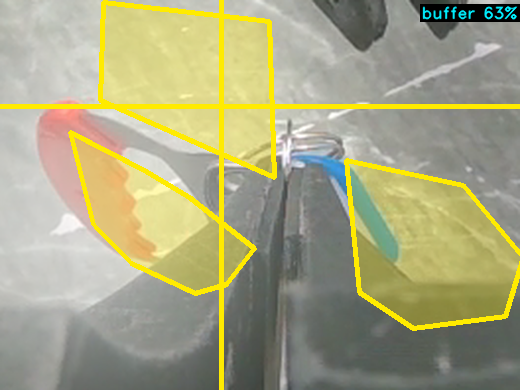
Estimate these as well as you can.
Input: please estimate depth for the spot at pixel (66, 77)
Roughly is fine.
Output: 487 mm
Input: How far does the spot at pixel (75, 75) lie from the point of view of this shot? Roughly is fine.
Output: 489 mm
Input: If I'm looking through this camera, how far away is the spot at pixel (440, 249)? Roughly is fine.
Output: 498 mm
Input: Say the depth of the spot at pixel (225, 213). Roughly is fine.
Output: 115 mm
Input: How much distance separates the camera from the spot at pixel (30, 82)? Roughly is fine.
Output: 483 mm
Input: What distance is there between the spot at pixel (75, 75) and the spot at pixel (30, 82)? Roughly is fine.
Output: 27 mm
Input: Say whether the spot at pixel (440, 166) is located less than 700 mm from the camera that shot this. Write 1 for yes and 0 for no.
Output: 1
